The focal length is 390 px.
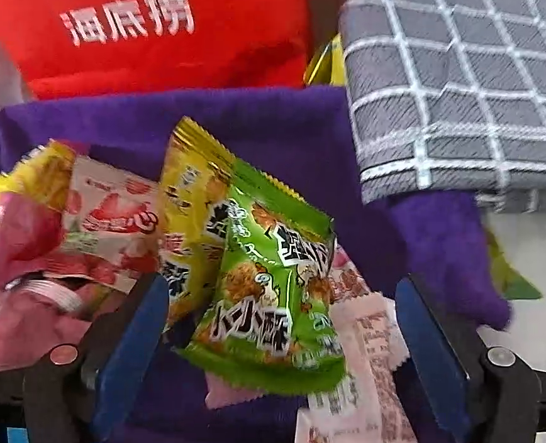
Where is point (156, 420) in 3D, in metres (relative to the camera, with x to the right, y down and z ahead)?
(-0.056, 0.098, 0.164)

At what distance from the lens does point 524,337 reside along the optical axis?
17.2 cm

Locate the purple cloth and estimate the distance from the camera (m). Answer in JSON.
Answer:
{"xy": [275, 127], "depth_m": 0.239}

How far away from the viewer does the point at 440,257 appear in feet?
0.556

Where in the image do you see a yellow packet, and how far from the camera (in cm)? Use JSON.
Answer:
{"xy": [190, 215], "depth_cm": 15.9}

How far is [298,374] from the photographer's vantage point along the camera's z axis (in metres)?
0.141

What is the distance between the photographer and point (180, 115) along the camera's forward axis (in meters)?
0.245

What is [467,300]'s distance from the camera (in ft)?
0.496

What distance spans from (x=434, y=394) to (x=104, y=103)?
0.262m

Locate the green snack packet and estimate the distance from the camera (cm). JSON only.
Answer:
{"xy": [275, 296], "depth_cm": 14.3}

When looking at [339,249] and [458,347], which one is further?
[339,249]

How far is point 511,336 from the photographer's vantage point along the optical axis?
17.4cm

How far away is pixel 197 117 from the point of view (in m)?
0.244

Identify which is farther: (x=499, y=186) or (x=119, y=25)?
(x=119, y=25)

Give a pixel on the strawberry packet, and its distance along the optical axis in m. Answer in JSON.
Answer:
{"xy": [112, 227], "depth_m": 0.196}

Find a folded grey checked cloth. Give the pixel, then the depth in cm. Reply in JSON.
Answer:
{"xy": [514, 51], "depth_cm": 19.9}

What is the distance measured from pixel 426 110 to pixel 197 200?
0.122 m

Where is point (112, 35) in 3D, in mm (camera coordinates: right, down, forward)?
(-105, -117, 214)

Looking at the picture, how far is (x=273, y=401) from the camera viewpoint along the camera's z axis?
0.163 meters

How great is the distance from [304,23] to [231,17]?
46 millimetres
